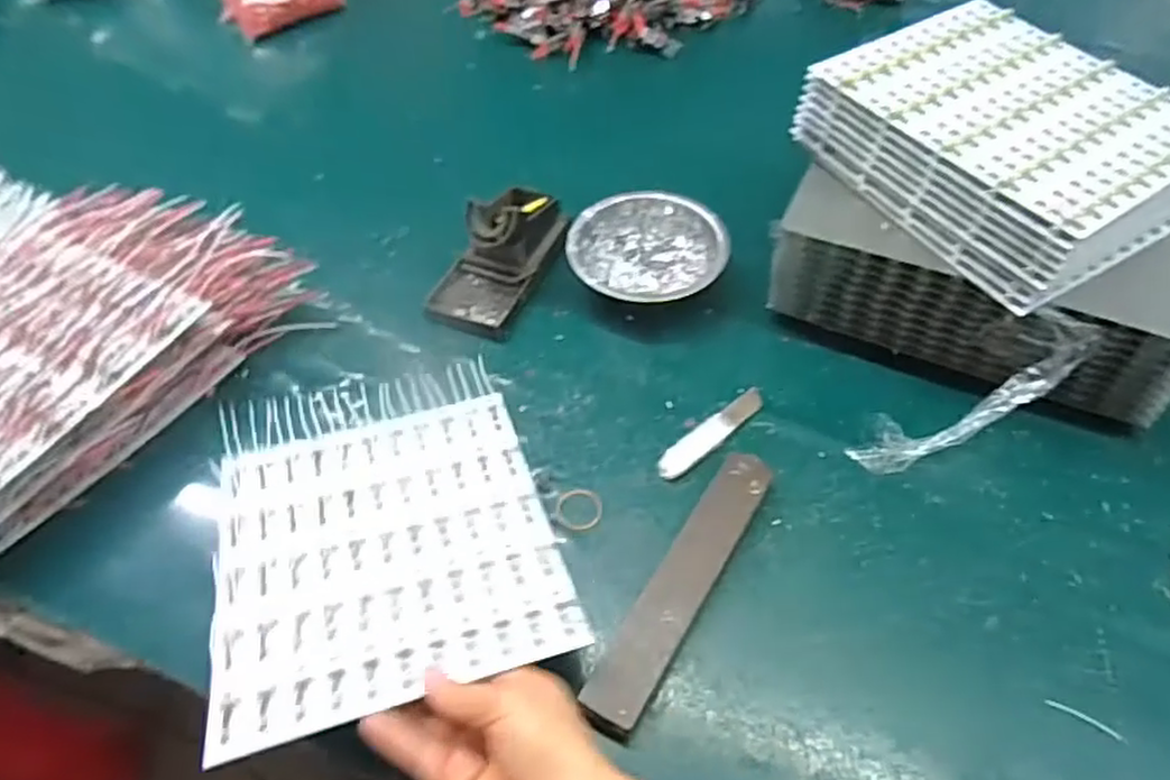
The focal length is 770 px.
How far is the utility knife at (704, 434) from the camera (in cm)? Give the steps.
Edges: (658, 475), (761, 395)
Actual size parallel to the image plane ≈ 9.3 cm
Apparent size = √((761 − 658)² + (475 − 395)²) = 130 px
Distance from the camera = focal length × actual size ÷ apparent size = 770 × 9.3 ÷ 130 = 55.1 cm
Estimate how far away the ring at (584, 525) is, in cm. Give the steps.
Edges: (554, 510), (603, 510)
Actual size parallel to the image plane ≈ 3.3 cm
Apparent size = 603 − 554 = 49 px
Distance from the camera = focal length × actual size ÷ apparent size = 770 × 3.3 ÷ 49 = 51.9 cm
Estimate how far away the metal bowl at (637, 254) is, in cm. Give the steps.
Edges: (564, 247), (730, 247)
Actual size parallel to the image plane ≈ 14.0 cm
Apparent size = 730 − 564 = 166 px
Distance from the camera = focal length × actual size ÷ apparent size = 770 × 14.0 ÷ 166 = 64.9 cm
